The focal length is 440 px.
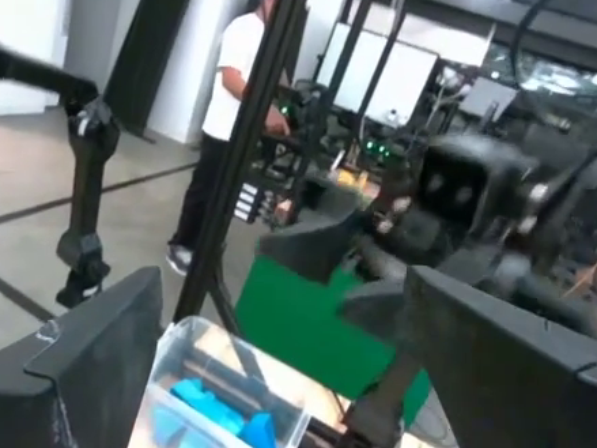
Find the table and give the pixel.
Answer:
[293,386]

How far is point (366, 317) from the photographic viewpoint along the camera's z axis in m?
0.194

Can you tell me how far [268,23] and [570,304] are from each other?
537mm

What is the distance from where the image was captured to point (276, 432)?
764mm

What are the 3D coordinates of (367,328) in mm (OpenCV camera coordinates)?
(29, 45, 197)

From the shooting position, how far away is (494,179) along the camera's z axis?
0.240 m

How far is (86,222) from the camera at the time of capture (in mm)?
815

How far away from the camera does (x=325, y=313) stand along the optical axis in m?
1.763

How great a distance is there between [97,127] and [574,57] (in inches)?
187.56

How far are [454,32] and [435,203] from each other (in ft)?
16.457

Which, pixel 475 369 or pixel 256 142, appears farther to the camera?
pixel 256 142

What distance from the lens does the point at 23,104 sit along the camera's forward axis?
389.5 centimetres

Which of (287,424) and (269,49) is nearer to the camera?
(269,49)

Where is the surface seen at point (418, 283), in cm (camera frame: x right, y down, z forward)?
(2.7, 1.4, 10.4)

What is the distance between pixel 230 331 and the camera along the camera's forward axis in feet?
2.503

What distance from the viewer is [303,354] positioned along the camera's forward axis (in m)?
1.846

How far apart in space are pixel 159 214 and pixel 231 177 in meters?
2.754

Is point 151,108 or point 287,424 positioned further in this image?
point 151,108
